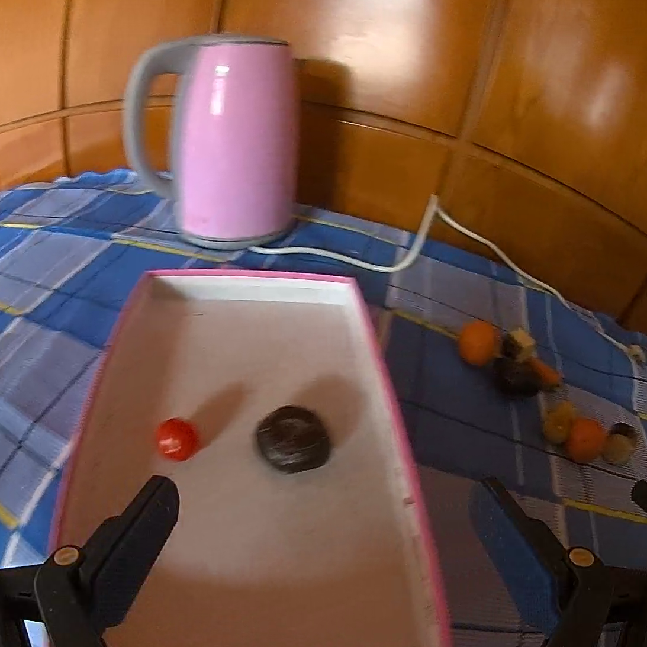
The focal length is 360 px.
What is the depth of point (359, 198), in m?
0.49
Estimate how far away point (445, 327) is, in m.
0.35
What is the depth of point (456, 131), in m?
0.39
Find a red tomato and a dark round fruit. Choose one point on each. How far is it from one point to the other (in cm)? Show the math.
Red tomato: pixel (176, 437), depth ≈ 19.1 cm
Dark round fruit: pixel (291, 437), depth ≈ 20.2 cm
Offset across the image ≈ 6.5 cm
Depth offset = 20.2 - 19.1 = 1.1 cm
Total distance = √(offset across the image² + depth offset²) = √(6.5² + 1.1²) = 6.6 cm
